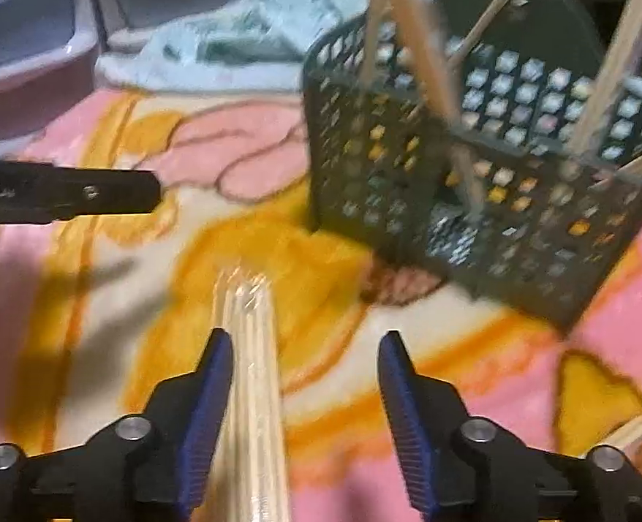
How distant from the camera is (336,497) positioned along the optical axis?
173mm

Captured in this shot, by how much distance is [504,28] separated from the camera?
0.20 metres

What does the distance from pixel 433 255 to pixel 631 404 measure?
0.14m

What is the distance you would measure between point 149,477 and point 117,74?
1.520ft

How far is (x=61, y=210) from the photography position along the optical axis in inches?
5.42

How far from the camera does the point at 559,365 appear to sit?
0.700 ft

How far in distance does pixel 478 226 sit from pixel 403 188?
4.3 cm

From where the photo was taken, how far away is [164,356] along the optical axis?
8.63 inches

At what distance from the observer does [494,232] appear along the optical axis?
0.696 ft

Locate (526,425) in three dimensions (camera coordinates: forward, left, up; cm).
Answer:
(19.2, -10.0, -8.1)

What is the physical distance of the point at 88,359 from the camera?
0.706 feet

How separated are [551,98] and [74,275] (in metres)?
0.30

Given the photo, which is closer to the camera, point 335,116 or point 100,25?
point 335,116

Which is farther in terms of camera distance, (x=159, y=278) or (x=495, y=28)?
(x=159, y=278)

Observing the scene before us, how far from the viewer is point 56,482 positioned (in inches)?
2.60

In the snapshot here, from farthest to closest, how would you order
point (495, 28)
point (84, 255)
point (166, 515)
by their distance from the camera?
point (84, 255)
point (495, 28)
point (166, 515)

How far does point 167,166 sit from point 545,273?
27.5 centimetres

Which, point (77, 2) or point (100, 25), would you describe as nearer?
point (77, 2)

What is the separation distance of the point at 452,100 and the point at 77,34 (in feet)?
2.57

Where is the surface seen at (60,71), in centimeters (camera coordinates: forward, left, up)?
(67.2, 48.0, 34.4)

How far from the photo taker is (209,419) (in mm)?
95

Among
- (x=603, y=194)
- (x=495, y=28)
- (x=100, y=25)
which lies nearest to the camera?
(x=603, y=194)

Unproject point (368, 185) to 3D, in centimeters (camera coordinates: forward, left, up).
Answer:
(23.7, -2.6, 4.0)
